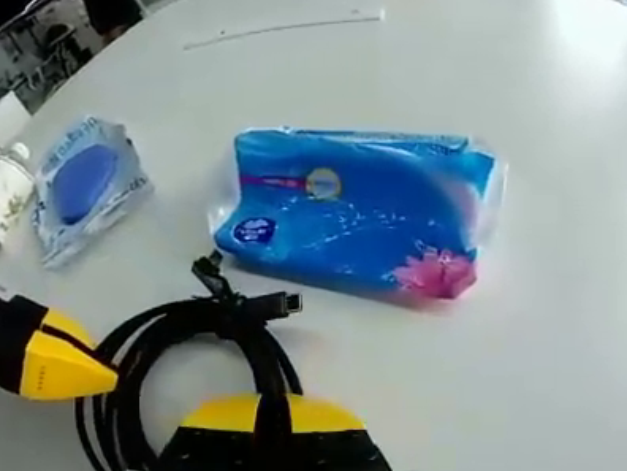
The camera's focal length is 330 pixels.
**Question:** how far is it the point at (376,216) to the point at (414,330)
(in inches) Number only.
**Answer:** 2.3

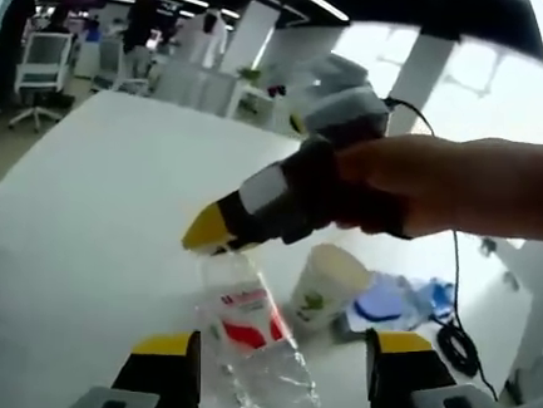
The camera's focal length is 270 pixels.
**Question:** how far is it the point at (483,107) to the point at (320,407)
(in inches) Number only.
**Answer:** 117.1

